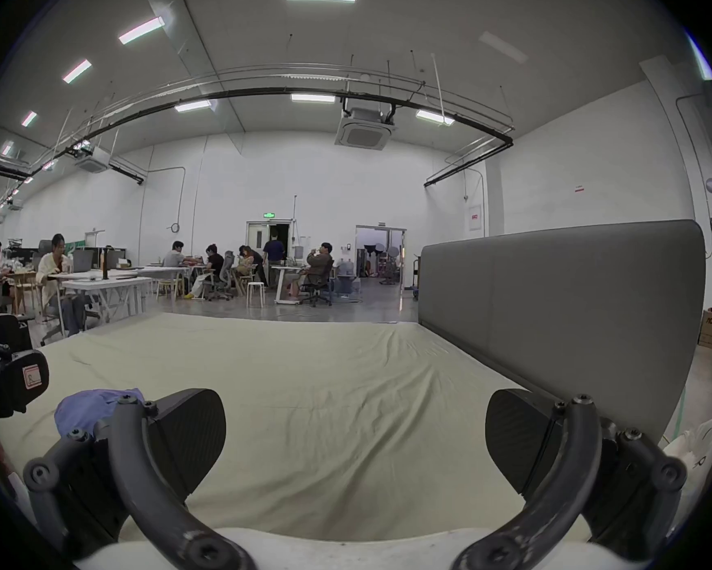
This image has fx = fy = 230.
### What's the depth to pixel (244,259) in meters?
I'd say 5.55 meters.

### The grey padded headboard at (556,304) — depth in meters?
That's 0.50 meters.

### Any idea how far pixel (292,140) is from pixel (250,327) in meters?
Around 7.48 meters.

